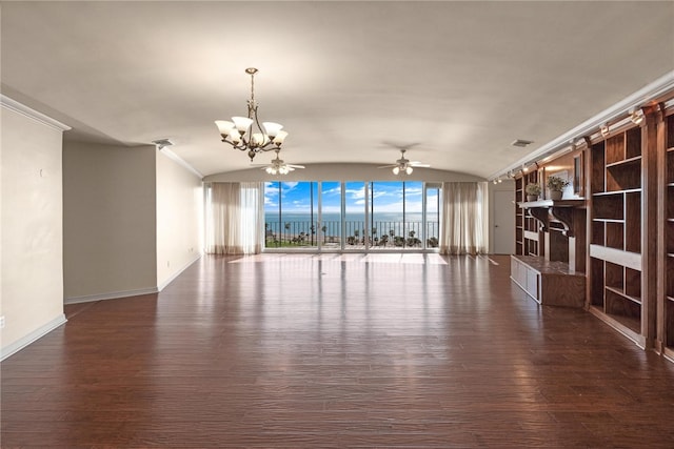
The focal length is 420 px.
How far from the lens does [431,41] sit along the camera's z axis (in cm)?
304

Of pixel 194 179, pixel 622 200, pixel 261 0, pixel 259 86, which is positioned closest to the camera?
pixel 261 0

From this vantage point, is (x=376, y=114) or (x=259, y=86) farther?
(x=376, y=114)

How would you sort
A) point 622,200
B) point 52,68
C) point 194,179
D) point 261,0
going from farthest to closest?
point 194,179 → point 622,200 → point 52,68 → point 261,0

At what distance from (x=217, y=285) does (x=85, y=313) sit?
217cm

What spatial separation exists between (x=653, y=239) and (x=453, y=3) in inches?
113

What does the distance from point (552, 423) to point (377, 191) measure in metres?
10.3

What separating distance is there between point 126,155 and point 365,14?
5.04m

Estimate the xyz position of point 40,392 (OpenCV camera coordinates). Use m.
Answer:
(-2.12, 1.21, 2.98)

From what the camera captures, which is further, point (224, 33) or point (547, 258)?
point (547, 258)

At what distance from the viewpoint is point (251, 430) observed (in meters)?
2.47

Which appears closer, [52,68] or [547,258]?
[52,68]

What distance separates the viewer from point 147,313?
17.2 feet

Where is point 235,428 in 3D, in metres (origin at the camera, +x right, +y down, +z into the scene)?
(-0.61, 1.22, 2.49)

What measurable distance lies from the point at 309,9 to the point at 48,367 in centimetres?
348

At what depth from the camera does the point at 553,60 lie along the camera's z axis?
3.26m

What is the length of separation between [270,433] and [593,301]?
4.58 m

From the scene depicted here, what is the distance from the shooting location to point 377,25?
281 cm

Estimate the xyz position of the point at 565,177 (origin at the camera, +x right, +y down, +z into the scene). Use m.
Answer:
(3.50, -0.73, 6.39)

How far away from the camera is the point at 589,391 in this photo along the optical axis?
294 cm

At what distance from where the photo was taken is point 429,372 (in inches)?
130

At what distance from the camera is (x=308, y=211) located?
42.1 ft

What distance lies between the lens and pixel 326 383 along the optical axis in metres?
3.12
